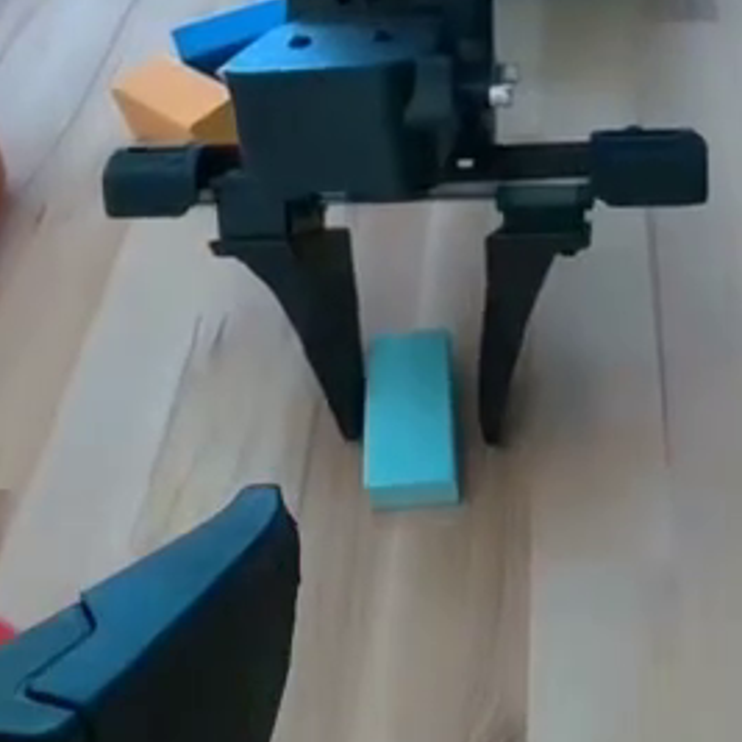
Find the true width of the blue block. It's about 3 centimetres across.
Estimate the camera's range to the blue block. Its depth is about 30 centimetres.
